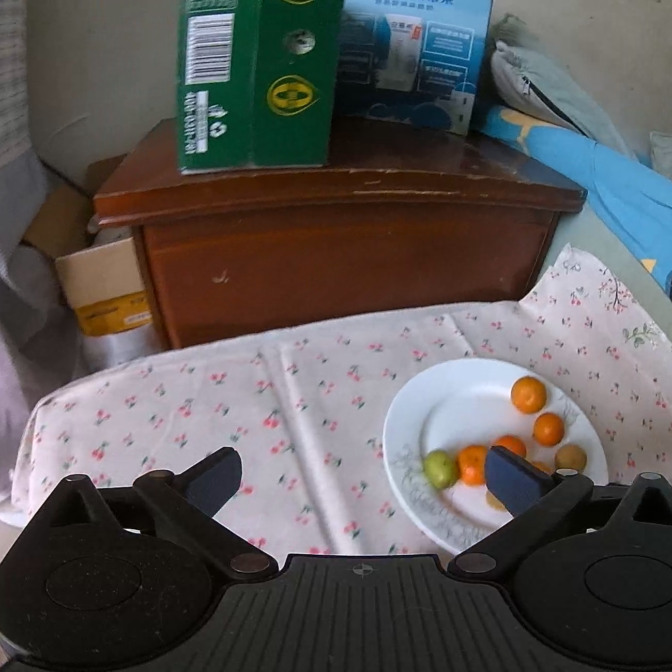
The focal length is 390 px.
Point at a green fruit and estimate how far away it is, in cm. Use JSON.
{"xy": [440, 468], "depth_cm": 26.8}
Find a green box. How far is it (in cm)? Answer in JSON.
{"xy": [255, 88], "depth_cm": 21.3}
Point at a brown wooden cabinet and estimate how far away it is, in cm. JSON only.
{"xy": [343, 248], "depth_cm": 34.6}
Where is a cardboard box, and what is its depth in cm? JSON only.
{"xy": [100, 285], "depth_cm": 39.2}
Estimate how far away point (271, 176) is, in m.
0.260
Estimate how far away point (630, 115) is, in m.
0.699
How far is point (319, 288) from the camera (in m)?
0.370
